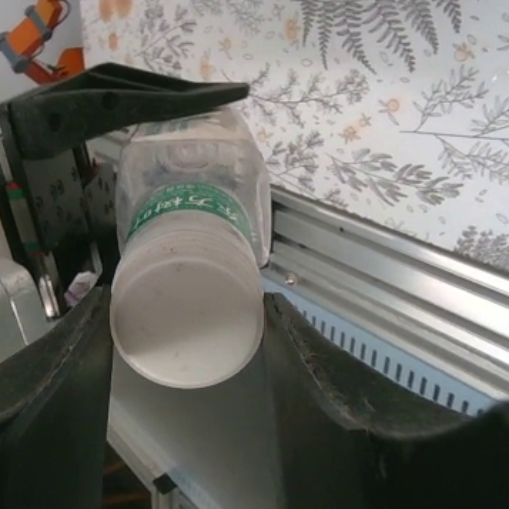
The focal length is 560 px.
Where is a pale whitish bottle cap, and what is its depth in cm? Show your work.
Position in the image: (186, 287)
Endpoints: (187, 211), (187, 388)
Size in pixels = 388 − 211 = 177 px
Real size ≈ 4.7 cm
Distance from the camera = focal length × real size / size in pixels = 560 × 4.7 / 177 = 14.9 cm
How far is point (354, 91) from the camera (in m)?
0.41
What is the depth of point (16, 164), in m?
0.21
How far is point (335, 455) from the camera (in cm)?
7.7
